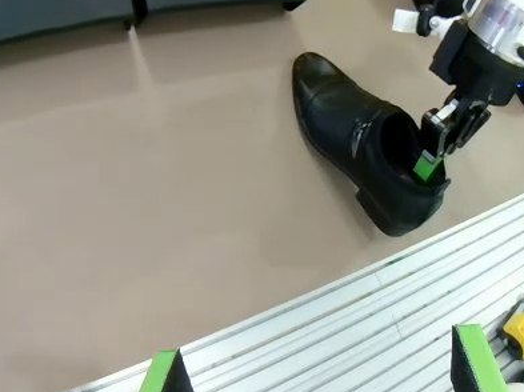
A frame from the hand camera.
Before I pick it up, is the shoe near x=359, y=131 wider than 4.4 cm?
Yes
